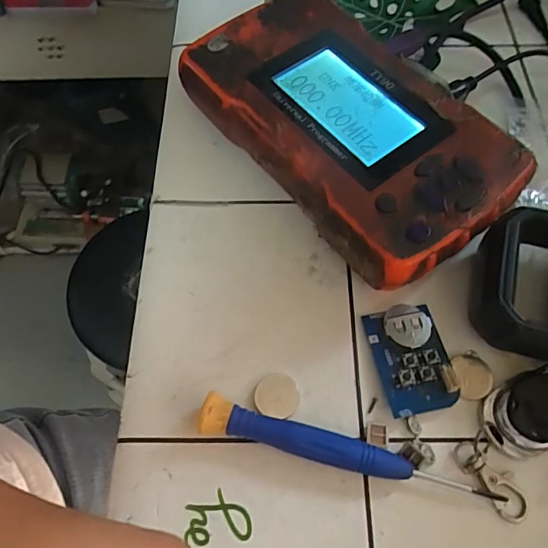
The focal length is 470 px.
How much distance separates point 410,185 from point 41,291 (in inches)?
39.67

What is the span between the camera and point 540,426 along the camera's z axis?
0.646ft

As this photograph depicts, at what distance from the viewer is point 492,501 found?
0.628 feet

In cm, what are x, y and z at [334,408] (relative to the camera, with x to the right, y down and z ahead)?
(2.6, 5.8, 20.8)

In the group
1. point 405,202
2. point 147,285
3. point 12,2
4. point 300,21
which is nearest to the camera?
point 405,202

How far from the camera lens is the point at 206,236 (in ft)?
0.797

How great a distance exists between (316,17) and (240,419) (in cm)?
21.9

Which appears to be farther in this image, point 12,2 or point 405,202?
point 12,2

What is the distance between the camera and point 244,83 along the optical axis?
0.240m

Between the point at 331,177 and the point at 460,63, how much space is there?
0.482ft

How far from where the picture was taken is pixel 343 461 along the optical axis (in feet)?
0.629

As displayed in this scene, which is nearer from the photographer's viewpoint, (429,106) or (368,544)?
(368,544)

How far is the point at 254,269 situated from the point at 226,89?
9.2 cm

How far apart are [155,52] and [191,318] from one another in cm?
46.9

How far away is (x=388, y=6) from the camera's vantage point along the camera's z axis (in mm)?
318

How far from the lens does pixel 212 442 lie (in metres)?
0.203

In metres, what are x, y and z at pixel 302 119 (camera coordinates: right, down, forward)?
(0.014, -0.076, 0.230)

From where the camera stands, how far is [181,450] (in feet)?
0.660

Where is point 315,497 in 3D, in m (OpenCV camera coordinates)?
(0.017, 0.091, 0.194)

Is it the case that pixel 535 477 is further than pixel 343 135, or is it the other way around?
pixel 343 135

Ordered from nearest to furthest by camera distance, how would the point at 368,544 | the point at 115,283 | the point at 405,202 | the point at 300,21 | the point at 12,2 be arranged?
the point at 368,544 < the point at 405,202 < the point at 300,21 < the point at 12,2 < the point at 115,283

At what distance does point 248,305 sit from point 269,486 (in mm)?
79

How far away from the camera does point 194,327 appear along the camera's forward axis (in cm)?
22.4
